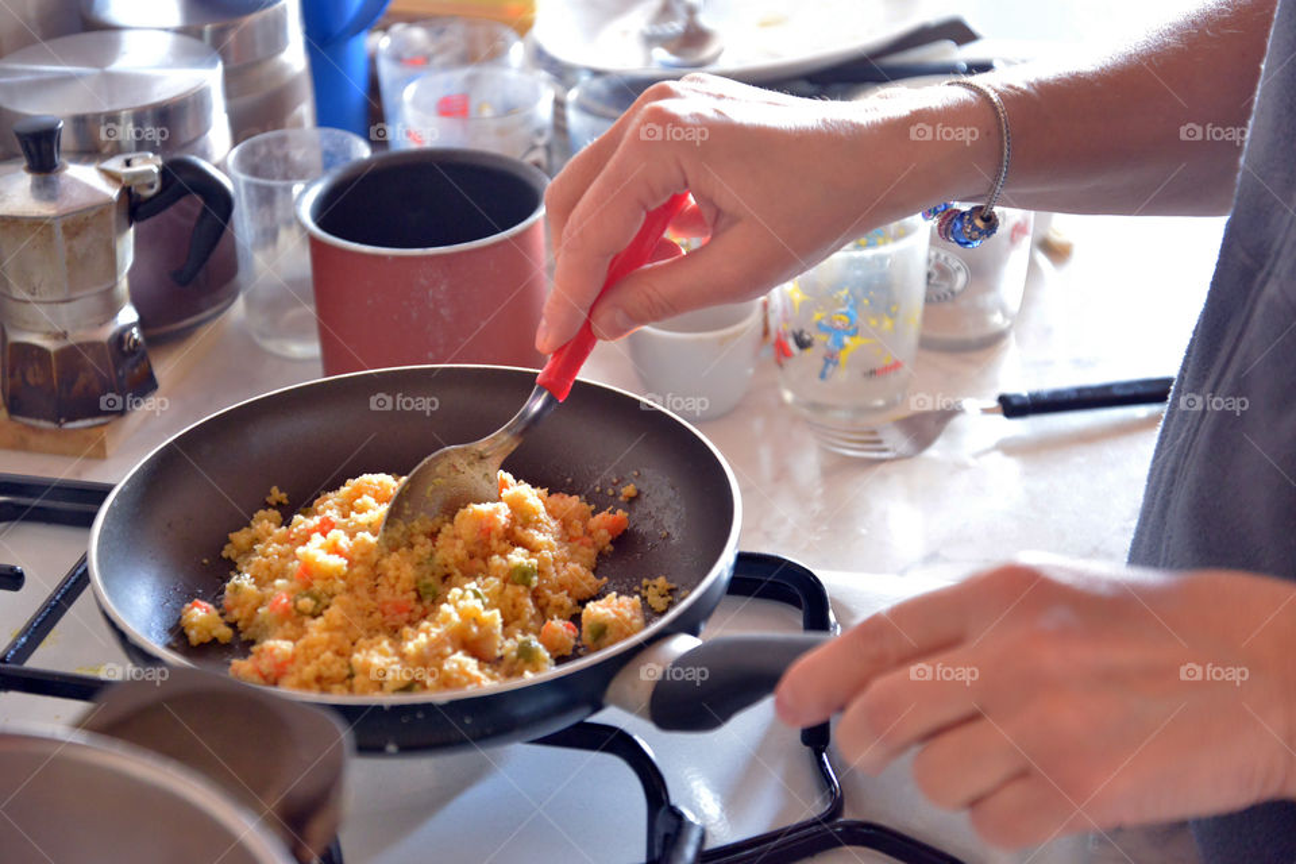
1. Distance of the metal spoon at column 492, row 450 from camera < 41 centimetres? Yes or no?
No.
2. Distance of the point at column 443, row 51 from camera < 200 centimetres? Yes or no?
Yes.
3. Distance of the plastic cup at column 281, row 231 from camera < 50 centimetres? Yes or no?
No.
